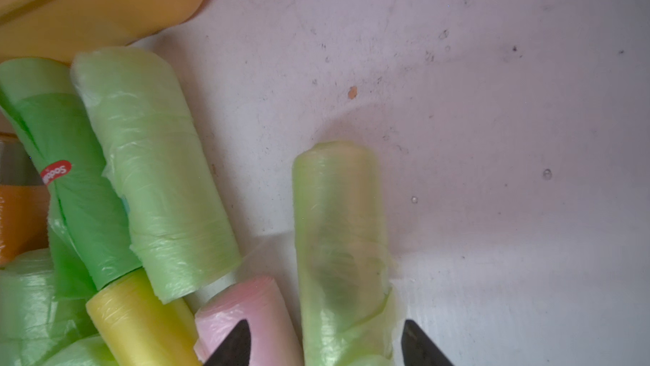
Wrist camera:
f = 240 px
**Question:** Along the approach axis only, how far from the fingertips to the pale green roll at [125, 80], in centimetres? Use a full sentence.
**Answer:** Depth-wise, along the approach, the pale green roll at [125, 80] lies in front of the fingers by 8.4 centimeters.

**Question:** hmm, the pale green roll at [125, 80]... left of my hand or right? Use a full sentence.
**Answer:** To grasp the pale green roll at [125, 80], the jaws have to slide left.

**Question:** Would the hand remain short of the pink roll at [251, 300] following a 1.6 centimeters forward move along its axis? Yes or no?
**Answer:** yes

**Question:** How much lateral travel brings the tool tip in line with the pink roll at [251, 300], in centimetres? Use a full sentence.
**Answer:** With respect to the gripper tips, the lateral displacement of the pink roll at [251, 300] is 4.3 centimeters to the left.

**Question:** Which vertical adjustment, up or down in the camera picture, aims the jaws straight at the pale green roll at [125, 80]? Use a full sentence.
**Answer:** To point straight at the pale green roll at [125, 80], the robot's hand shifts in its camera picture up.

